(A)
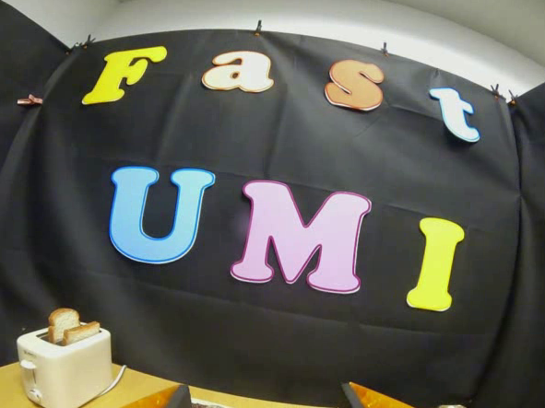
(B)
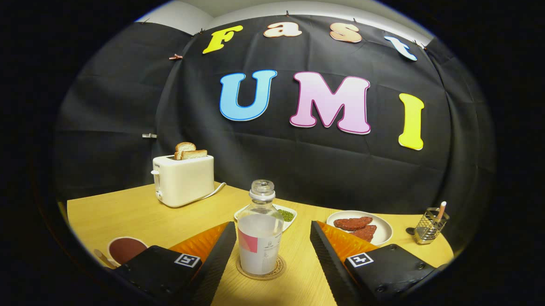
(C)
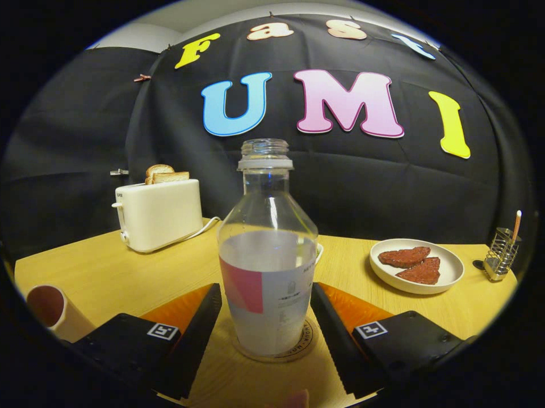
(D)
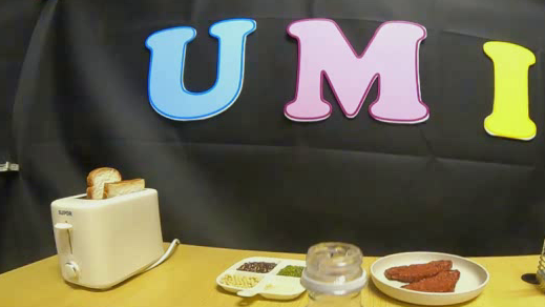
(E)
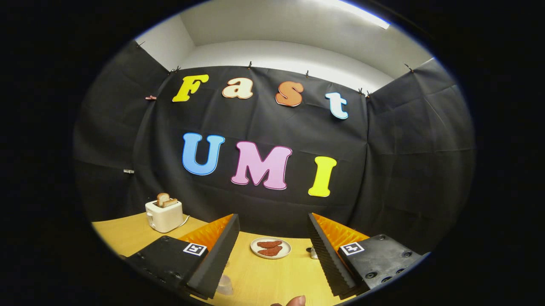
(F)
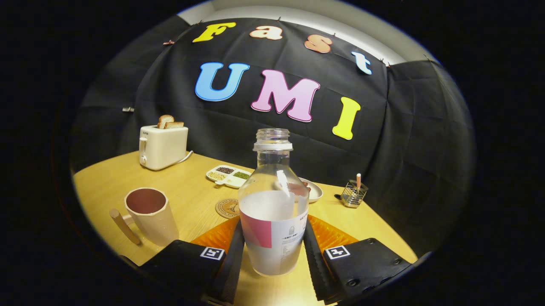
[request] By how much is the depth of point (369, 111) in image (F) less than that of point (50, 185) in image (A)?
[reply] 138 millimeters.
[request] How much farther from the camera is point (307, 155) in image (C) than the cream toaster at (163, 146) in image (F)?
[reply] 153 millimeters.
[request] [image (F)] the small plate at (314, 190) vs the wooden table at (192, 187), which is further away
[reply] The small plate.
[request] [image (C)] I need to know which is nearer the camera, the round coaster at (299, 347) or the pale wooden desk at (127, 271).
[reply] The round coaster.
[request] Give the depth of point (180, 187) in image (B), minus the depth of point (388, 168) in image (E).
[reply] -265 millimeters.
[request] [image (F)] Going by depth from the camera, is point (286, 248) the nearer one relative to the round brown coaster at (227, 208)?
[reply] Yes.
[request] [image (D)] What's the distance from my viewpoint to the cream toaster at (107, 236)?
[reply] Roughly 519 millimeters.
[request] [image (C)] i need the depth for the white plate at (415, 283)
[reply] Roughly 164 millimeters.
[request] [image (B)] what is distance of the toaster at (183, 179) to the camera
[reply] Roughly 414 millimeters.
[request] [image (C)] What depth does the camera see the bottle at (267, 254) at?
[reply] Roughly 91 millimeters.
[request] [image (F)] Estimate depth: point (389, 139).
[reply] Roughly 696 millimeters.
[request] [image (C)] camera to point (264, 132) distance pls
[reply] Roughly 570 millimeters.
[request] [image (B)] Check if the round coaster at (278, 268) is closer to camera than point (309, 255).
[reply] Yes.
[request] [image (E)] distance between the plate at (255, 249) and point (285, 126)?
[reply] Roughly 811 millimeters.
